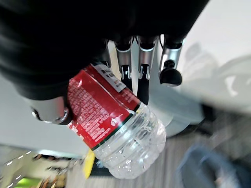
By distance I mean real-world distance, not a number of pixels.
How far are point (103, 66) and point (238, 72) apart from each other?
0.238 meters

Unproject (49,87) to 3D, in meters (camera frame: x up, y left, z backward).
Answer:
(0.006, 0.038, -0.066)

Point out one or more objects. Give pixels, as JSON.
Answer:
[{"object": "bottle", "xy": [118, 133]}]

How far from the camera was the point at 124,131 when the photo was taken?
0.098 metres

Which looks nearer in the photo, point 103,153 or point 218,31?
point 103,153

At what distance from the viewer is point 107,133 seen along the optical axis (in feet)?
0.328

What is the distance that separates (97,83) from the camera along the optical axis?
0.340 ft

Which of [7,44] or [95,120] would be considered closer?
[7,44]

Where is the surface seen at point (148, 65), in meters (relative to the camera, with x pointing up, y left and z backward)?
(0.041, -0.035, -0.150)

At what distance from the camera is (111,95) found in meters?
0.102

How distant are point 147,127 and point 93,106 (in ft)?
0.160

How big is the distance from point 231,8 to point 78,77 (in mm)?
290

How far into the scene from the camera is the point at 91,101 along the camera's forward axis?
10.2 cm

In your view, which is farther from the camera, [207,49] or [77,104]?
[207,49]

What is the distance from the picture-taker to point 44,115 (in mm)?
87

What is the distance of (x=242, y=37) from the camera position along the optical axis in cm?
20.0

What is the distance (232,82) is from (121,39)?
22.1cm

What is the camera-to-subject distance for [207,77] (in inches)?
10.13
